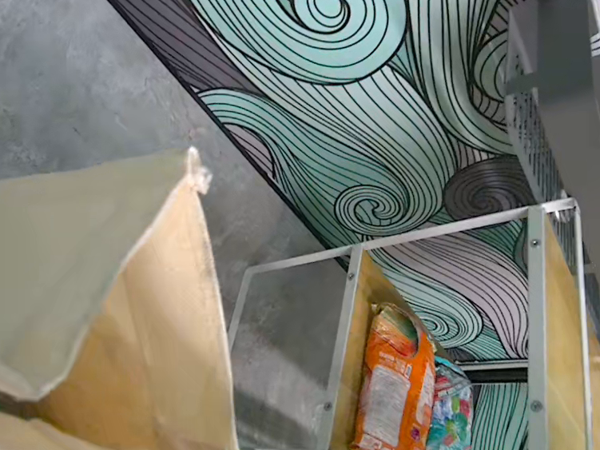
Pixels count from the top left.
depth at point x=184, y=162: 14.1 centimetres.
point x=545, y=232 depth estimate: 45.1 centimetres.
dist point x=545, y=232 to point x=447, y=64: 21.5 centimetres.
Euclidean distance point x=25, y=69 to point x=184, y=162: 39.9 centimetres.
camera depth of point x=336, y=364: 49.4 centimetres.
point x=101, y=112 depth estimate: 52.0 centimetres.
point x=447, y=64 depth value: 58.4 centimetres.
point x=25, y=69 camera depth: 46.3 centimetres.
